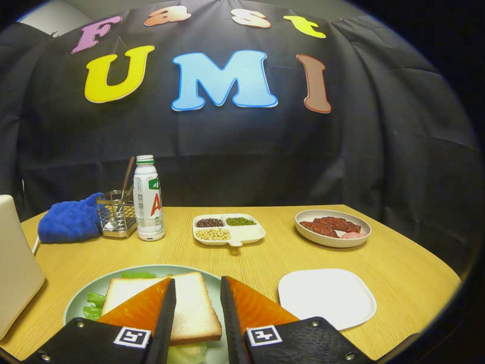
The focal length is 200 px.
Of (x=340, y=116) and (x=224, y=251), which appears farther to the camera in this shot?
(x=340, y=116)

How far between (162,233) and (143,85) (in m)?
0.603

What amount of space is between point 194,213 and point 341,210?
540 mm

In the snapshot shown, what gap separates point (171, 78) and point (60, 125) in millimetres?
522

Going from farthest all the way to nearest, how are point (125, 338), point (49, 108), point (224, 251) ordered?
point (49, 108)
point (224, 251)
point (125, 338)

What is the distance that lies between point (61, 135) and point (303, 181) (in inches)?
39.59

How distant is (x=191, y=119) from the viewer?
61.2 cm

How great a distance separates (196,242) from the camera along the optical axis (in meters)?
0.400

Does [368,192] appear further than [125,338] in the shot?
Yes

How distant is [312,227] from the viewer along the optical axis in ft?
1.542

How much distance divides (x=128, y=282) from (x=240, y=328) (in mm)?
140

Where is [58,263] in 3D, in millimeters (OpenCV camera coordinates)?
(-337, 170, 213)

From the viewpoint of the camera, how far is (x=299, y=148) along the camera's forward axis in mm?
686

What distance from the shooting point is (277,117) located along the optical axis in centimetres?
64.9

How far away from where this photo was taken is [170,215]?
560mm

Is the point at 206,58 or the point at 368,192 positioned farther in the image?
the point at 368,192

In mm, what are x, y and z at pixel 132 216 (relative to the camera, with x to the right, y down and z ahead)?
(-264, 93, 412)

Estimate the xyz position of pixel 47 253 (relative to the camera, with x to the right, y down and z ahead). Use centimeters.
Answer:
(-40.2, 16.5, 22.7)

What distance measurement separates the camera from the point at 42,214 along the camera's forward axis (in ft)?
1.370

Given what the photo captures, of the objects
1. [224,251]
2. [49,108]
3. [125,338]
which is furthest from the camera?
[49,108]

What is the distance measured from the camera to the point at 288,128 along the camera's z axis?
664mm

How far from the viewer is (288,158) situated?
684 mm

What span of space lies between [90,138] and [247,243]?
2.305ft
